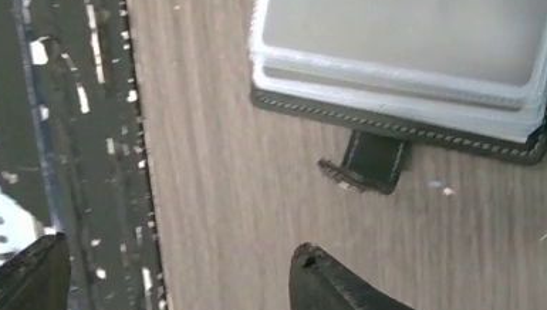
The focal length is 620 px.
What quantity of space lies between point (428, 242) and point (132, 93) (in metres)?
0.139

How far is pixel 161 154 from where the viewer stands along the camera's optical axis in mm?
274

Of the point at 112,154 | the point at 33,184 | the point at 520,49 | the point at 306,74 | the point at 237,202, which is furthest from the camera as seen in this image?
the point at 33,184

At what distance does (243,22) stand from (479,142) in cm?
9.8

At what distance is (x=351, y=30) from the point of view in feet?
0.680

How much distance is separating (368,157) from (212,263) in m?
0.091

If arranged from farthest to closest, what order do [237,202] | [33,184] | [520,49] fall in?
[33,184]
[237,202]
[520,49]

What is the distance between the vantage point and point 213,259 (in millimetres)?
275

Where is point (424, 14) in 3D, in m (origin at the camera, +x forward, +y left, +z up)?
(0.199, -0.045, 0.043)

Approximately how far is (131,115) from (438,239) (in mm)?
140

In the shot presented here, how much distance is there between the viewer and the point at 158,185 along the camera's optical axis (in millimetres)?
278

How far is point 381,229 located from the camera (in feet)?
0.789

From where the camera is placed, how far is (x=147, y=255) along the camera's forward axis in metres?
0.290

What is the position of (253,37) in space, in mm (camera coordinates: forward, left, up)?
(221, 8, 41)

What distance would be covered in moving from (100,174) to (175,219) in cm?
4.6

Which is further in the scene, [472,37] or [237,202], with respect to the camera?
[237,202]

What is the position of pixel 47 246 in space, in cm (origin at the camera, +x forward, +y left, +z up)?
(13.1, 5.0, -2.0)

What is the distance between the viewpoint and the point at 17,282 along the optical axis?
0.106 m

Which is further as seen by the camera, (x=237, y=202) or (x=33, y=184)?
(x=33, y=184)

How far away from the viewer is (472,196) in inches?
8.82

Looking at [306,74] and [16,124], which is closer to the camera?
[306,74]

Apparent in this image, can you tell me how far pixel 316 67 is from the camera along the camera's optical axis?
214 mm

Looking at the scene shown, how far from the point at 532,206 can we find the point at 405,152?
0.044 m
